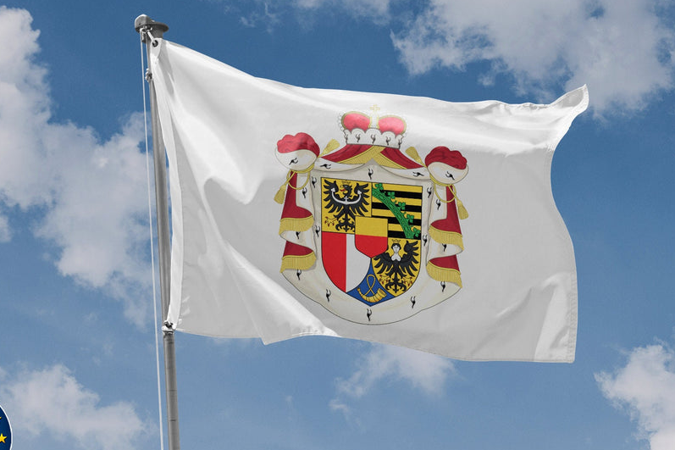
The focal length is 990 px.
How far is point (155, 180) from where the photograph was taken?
1272 centimetres

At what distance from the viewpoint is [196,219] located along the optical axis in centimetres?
1292

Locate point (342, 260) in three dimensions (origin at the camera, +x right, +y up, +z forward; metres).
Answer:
(0.07, -0.48, 13.48)

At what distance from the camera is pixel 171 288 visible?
1250cm

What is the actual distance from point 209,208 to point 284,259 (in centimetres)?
121

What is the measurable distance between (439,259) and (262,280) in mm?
2627

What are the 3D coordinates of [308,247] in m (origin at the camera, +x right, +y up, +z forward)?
(-0.39, -0.31, 13.37)

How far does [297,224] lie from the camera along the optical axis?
13387 millimetres

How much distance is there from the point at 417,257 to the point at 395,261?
323 mm

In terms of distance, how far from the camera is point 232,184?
43.3ft

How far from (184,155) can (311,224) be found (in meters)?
1.93

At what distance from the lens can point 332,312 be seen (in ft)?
43.7

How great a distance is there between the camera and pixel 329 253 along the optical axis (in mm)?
13452

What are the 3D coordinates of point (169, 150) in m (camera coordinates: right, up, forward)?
(-2.23, 0.99, 13.20)

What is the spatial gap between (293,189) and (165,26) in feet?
9.23

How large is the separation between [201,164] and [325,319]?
2.63 m

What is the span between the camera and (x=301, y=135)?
1377 centimetres

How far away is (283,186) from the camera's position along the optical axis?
529 inches
